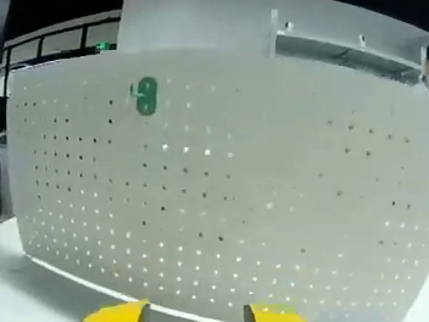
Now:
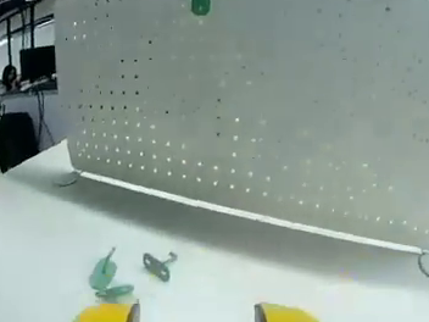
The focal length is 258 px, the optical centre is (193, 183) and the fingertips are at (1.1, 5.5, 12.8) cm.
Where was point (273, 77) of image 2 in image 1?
[228, 169]
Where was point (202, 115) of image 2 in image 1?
[151, 210]
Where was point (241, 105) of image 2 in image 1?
[193, 201]
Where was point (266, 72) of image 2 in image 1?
[220, 165]
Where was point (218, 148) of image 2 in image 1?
[167, 244]
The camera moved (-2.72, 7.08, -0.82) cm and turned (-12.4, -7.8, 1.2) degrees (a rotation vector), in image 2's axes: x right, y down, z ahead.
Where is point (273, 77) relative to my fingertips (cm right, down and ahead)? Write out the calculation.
In image 1: (228, 169)
Lens distortion: too large to triangulate
Depth by eye: about 28.5 cm
Right of the camera: about 9.8 cm
Down from the camera: about -12.9 cm
Offset = (right, down, depth) - fingertips = (9.8, -12.9, 28.5) - (1.1, 5.5, 12.8) = (8.7, -18.4, 15.7) cm
Between the fingers? no
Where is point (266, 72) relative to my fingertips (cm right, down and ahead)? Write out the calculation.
In image 1: (220, 165)
Lens distortion: too large to triangulate
Depth by eye: about 28.5 cm
Right of the camera: about 8.9 cm
Down from the camera: about -13.5 cm
Offset = (right, down, depth) - fingertips = (8.9, -13.5, 28.5) - (1.1, 5.5, 12.8) = (7.8, -19.0, 15.7) cm
Between the fingers? no
